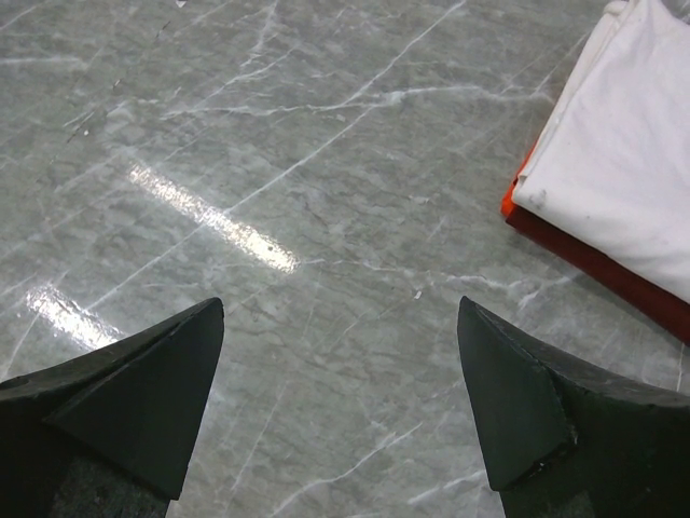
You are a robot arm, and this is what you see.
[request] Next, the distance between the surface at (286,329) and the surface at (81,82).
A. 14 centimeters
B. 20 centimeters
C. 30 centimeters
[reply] C
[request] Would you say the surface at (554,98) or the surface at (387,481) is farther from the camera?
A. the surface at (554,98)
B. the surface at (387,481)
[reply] A
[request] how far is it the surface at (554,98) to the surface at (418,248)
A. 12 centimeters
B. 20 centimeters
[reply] B
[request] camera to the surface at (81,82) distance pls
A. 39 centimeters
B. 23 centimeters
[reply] A
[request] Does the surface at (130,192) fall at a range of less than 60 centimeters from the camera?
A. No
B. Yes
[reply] B
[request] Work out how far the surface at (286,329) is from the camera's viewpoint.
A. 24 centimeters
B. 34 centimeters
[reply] B
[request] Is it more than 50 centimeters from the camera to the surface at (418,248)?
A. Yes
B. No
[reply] B
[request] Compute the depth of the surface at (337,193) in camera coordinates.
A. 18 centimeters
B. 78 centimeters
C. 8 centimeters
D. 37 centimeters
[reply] D
